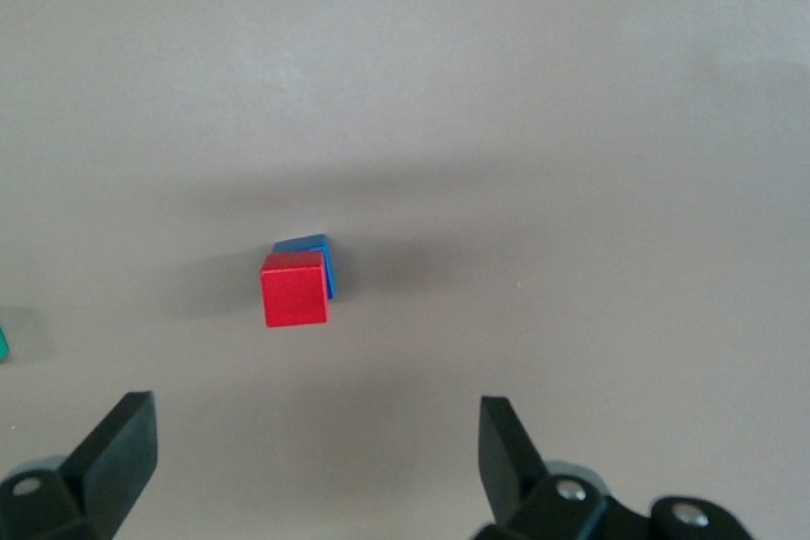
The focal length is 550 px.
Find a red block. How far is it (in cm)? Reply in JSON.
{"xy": [296, 292], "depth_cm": 43.0}
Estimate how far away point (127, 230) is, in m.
0.512
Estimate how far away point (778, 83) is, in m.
0.525
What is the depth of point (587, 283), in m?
0.547
